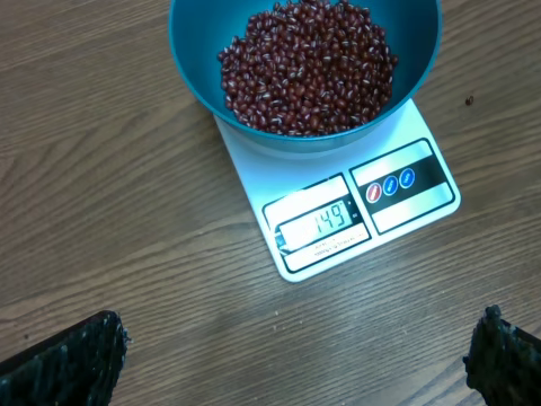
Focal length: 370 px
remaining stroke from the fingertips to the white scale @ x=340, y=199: 18.4 centimeters
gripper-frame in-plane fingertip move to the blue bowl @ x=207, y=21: left by 6.8 centimeters and up by 7.5 centimeters
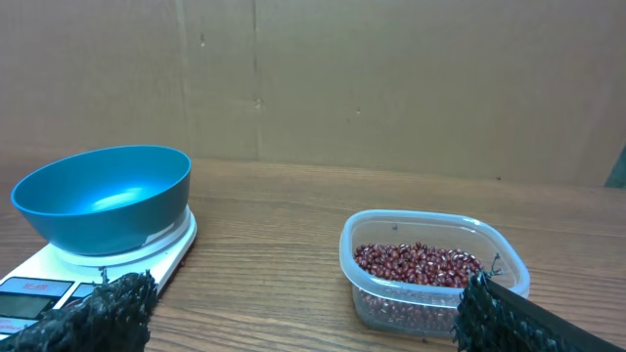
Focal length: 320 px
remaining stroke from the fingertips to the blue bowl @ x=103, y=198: 27.8 centimeters
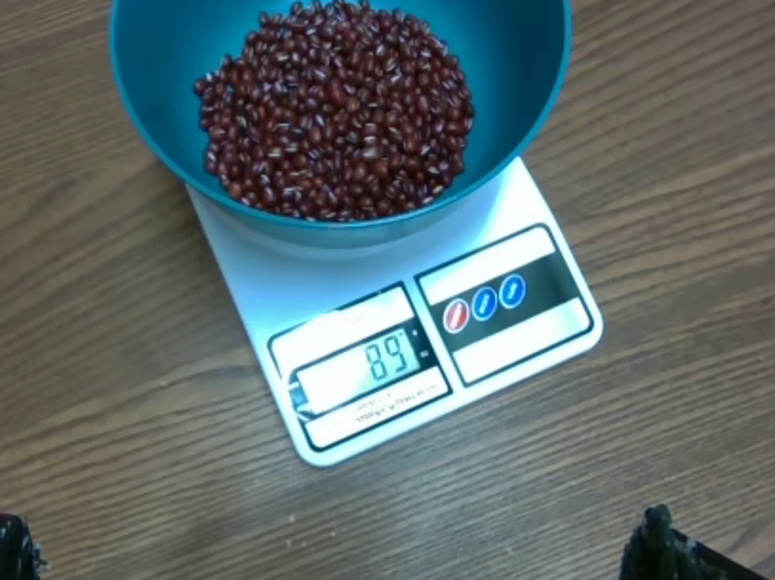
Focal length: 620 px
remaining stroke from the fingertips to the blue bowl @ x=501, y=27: 22.4 centimeters
